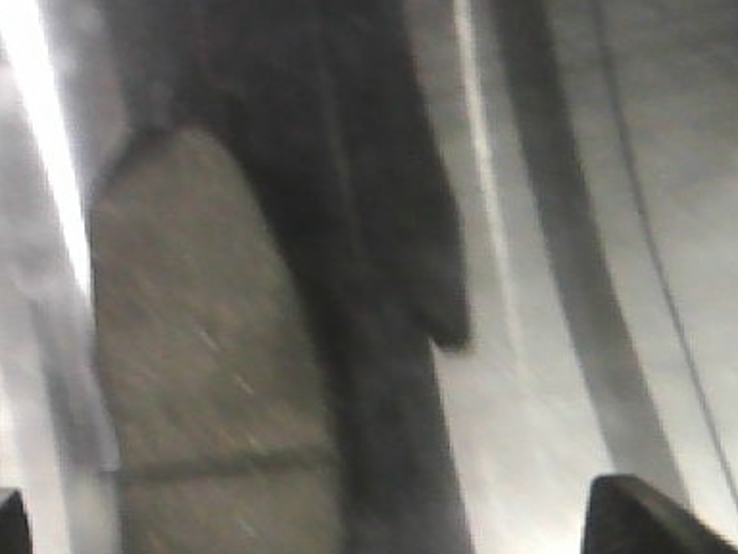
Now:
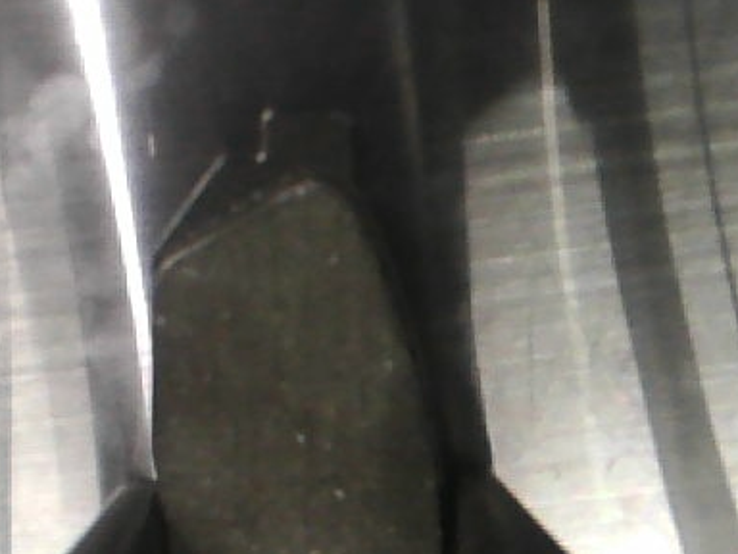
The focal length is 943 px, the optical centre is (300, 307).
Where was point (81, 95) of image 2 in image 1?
[10, 79]
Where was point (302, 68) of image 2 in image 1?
[187, 47]
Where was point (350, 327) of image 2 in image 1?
[238, 244]
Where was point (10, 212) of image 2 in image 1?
out of view
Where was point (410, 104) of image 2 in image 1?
[275, 70]
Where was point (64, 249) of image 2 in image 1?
[6, 207]
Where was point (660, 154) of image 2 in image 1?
[475, 96]
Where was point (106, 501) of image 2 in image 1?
[55, 418]
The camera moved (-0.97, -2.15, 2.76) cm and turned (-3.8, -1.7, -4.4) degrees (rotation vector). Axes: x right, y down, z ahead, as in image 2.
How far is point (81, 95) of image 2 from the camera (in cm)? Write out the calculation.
Match in image 1: (10, 79)
Lens distortion: small
Without the rotation = (10, 79) rotated by (3.8, 1.7, 4.4) degrees = (56, -7)
Shift in y = -7 - 95 = -102 px
Pixels from centre = -7 - 307 = -314 px
Depth = (focal length * move down - pixels from centre * move ahead) / shift = (943 * (-2.15) - (-314) * 2.76) / (-102) = (-2027.45 - (-866.64)) / (-102) = -1160.81 / (-102) = 11.4 cm
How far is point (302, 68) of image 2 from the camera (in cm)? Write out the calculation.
Match in image 1: (187, 47)
Lens distortion: small
Without the rotation = (187, 47) rotated by (3.8, 1.7, 4.4) degrees = (236, -28)
Shift in y = -28 - 68 = -96 px
Pixels from centre = -28 - 307 = -335 px
Depth = (focal length * move down - pixels from centre * move ahead) / shift = (943 * (-2.15) - (-335) * 2.76) / (-96) = (-2027.45 - (-924.6)) / (-96) = -1102.85 / (-96) = 11.5 cm
